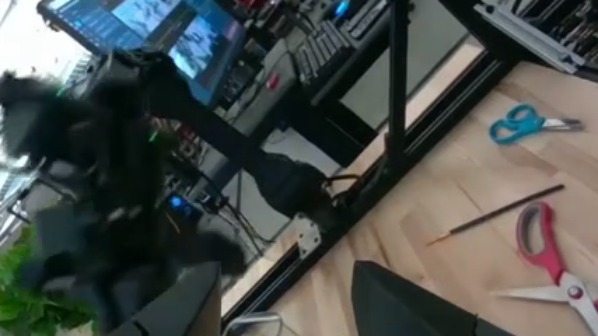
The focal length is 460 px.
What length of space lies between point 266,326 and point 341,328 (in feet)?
0.335

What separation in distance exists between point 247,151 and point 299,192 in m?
0.103

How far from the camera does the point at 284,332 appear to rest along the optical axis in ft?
1.775

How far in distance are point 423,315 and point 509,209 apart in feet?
1.588

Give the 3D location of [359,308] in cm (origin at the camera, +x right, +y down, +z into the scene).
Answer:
(1.3, 3.1, 10.1)

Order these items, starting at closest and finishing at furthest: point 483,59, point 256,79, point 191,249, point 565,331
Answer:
point 191,249
point 565,331
point 483,59
point 256,79

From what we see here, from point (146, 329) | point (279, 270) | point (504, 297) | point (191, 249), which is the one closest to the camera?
point (146, 329)

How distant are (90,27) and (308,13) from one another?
3269mm

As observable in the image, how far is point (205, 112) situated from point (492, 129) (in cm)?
39.3

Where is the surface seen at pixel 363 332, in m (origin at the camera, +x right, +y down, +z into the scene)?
(0.014, 0.036, 0.099)

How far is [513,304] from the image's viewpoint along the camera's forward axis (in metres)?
0.434

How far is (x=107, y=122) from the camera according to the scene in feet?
1.095

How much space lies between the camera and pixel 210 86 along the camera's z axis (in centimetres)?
117.7

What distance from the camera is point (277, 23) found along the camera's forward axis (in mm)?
4104

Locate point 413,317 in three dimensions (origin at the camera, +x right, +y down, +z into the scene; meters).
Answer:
(0.019, 0.025, 0.076)

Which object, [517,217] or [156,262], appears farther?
[517,217]

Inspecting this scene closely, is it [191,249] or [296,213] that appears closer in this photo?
[191,249]

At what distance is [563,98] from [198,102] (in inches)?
18.33

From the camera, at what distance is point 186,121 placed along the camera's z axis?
0.660 metres

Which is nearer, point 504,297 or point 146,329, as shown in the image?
point 146,329

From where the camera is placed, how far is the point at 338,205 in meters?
0.785

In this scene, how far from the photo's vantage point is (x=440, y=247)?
22.12 inches

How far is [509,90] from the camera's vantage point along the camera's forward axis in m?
0.657
